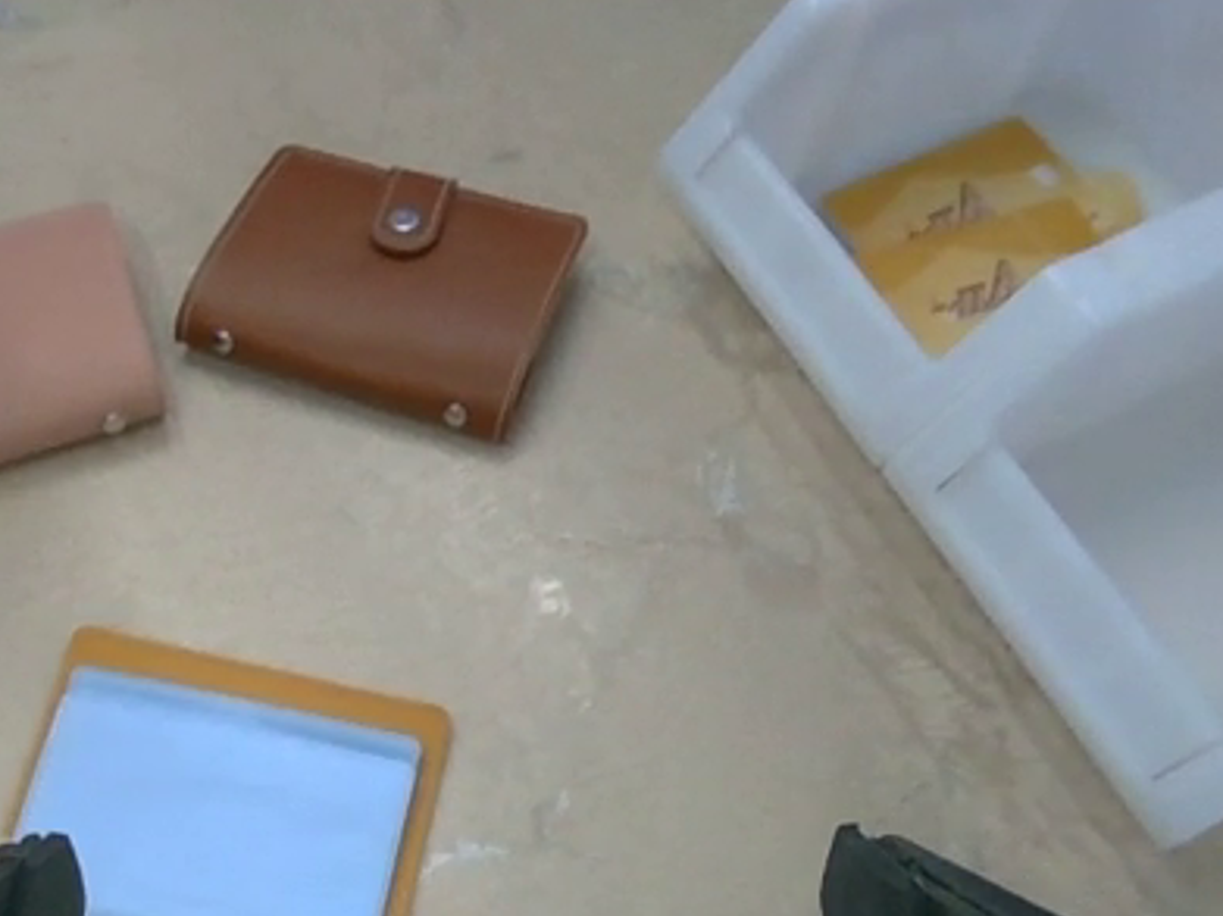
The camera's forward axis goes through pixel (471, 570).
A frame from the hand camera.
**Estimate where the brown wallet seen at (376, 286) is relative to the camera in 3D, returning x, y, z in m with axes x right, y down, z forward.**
-0.028, -0.085, 0.406

